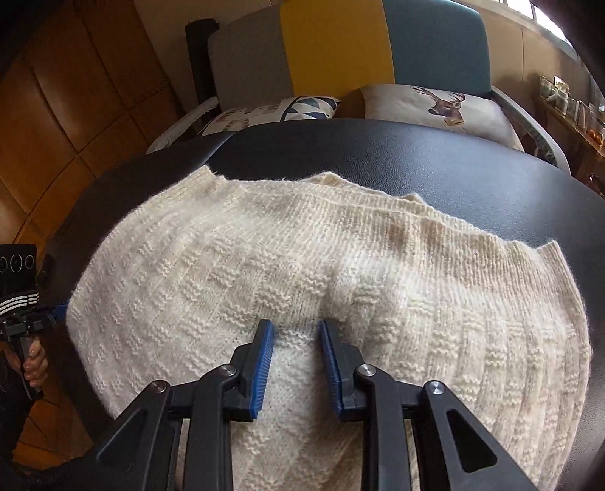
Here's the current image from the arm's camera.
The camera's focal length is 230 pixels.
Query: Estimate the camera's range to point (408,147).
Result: 252 millimeters
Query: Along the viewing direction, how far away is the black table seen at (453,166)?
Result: 218 millimeters
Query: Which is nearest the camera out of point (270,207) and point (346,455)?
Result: Point (346,455)
